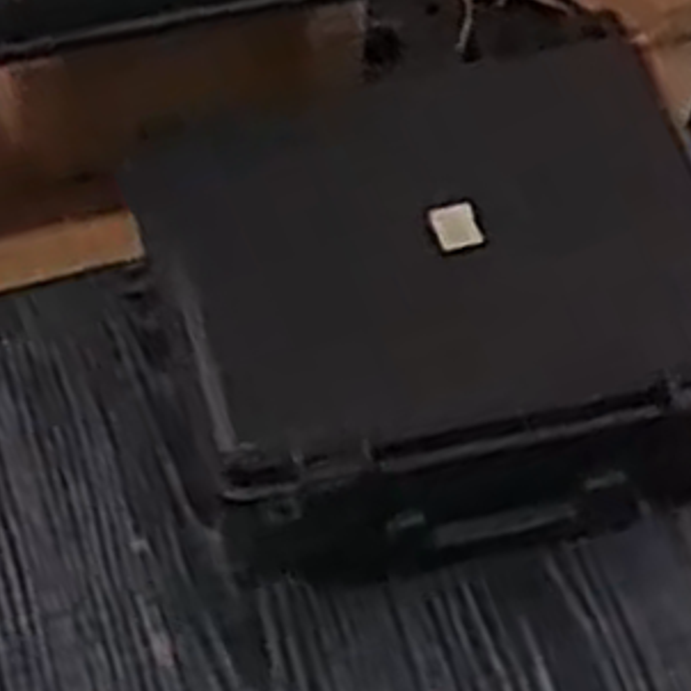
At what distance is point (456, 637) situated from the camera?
0.82 m

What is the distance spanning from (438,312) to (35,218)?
16.34 inches

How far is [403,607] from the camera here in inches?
32.63

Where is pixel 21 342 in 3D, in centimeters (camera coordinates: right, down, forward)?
(-17.4, -0.2, 92.5)

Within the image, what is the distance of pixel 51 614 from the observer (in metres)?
0.84

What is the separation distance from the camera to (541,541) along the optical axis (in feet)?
2.76

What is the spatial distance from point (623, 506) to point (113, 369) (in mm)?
273

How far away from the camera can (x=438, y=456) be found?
782 millimetres

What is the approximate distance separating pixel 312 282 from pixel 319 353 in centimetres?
3.7

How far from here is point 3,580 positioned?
0.85m

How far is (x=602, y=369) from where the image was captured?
2.665ft

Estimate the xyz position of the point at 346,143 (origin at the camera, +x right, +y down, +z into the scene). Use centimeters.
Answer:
(0.0, -10.1, 88.0)

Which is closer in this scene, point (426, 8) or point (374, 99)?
point (374, 99)

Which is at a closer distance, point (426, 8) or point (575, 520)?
point (575, 520)

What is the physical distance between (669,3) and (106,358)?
803 millimetres

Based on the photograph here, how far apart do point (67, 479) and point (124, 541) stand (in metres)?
0.05

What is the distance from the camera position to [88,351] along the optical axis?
0.92 metres

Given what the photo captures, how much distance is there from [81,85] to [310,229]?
1.252 ft

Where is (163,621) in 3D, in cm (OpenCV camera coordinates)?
(-8.8, 13.4, 83.0)

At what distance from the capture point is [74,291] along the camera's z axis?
3.087 feet
